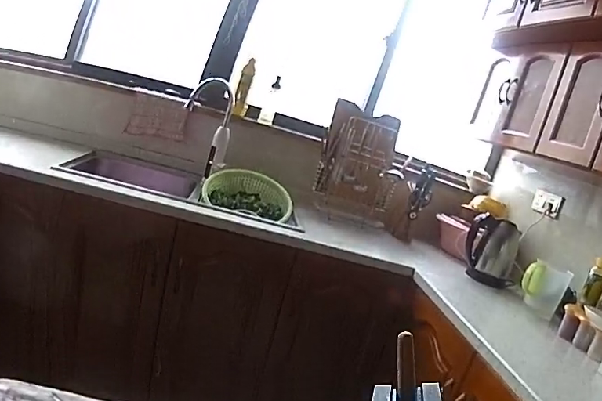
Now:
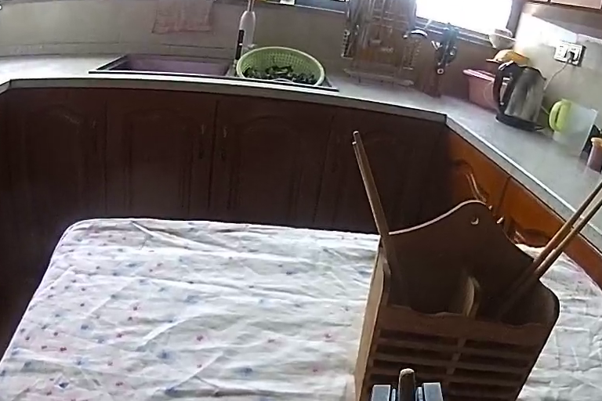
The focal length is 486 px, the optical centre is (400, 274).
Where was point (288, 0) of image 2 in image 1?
[265, 119]
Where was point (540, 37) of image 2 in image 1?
[519, 182]
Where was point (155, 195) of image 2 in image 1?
[103, 314]
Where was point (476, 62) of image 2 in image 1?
[451, 207]
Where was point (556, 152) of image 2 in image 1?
[526, 316]
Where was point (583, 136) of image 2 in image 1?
[555, 299]
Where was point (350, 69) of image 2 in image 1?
[320, 204]
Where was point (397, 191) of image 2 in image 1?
[353, 348]
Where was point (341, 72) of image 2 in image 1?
[310, 206]
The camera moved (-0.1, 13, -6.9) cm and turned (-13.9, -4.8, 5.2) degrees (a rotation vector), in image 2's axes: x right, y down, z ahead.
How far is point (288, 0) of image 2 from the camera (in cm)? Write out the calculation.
Same point in image 1: (265, 119)
Lens distortion: too large to triangulate
Estimated depth ≈ 166.2 cm
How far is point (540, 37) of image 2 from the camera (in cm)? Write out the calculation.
Same point in image 1: (519, 182)
Lens distortion: too large to triangulate
Estimated depth ≈ 192.2 cm
